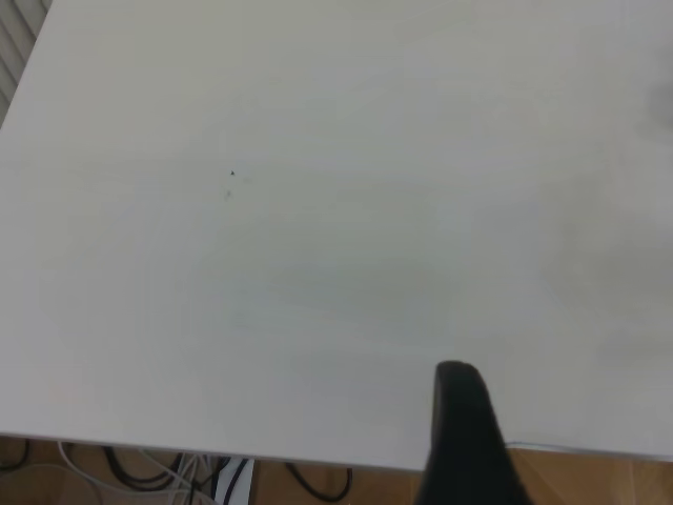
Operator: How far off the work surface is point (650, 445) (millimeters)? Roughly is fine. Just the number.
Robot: 0
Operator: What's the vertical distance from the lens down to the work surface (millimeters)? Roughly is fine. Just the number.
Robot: 486
